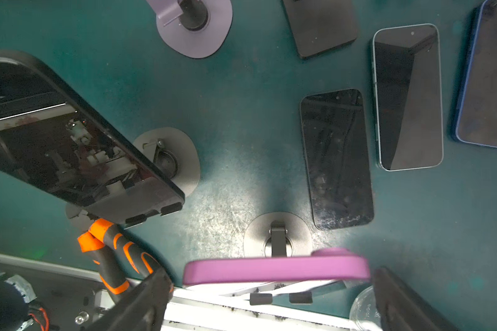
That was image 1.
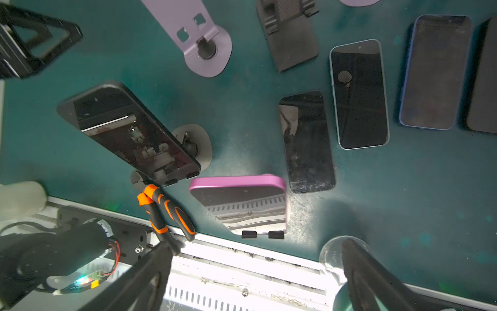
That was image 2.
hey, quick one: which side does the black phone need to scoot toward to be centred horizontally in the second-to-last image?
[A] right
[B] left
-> B
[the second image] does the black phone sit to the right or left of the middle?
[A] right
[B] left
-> B
